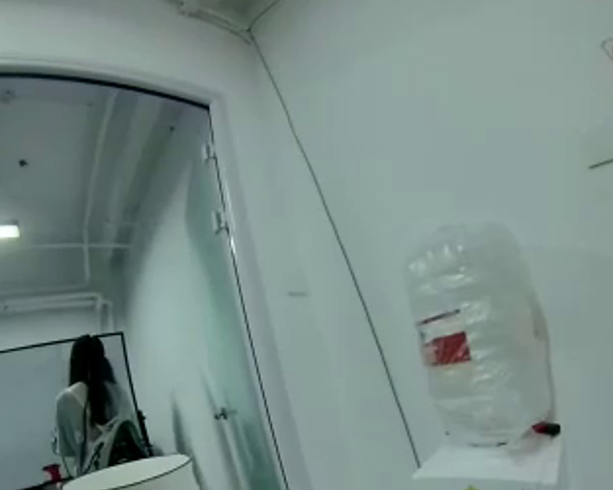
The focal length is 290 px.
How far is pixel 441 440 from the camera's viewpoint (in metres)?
0.66

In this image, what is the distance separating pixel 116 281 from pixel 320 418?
3.85 m

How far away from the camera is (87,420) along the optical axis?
1.14 m

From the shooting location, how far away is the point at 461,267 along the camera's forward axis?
52.7 centimetres

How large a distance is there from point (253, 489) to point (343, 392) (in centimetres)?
101.6

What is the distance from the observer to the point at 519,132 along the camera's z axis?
26.92 inches

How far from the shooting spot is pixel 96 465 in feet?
3.27

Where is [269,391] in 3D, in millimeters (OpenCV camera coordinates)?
(-124, 445, 839)

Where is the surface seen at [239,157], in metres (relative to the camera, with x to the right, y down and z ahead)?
(-0.262, -0.352, 1.228)

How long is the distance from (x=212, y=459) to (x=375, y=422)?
1.51m

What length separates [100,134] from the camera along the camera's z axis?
239.6 centimetres

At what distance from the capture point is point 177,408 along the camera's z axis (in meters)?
2.12

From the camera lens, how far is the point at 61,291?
10.907ft

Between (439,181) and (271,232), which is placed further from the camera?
(271,232)

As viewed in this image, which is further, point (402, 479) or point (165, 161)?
point (165, 161)

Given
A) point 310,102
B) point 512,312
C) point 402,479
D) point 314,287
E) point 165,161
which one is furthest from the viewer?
point 165,161

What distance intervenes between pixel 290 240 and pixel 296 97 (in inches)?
25.03

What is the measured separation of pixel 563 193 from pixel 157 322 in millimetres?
2818

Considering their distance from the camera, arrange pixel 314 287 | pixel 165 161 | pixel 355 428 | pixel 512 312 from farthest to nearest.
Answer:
1. pixel 165 161
2. pixel 314 287
3. pixel 355 428
4. pixel 512 312

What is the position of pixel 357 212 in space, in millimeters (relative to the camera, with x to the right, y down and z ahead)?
(165, -109, 1001)

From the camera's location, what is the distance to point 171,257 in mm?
2277

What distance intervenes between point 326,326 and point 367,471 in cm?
54.6
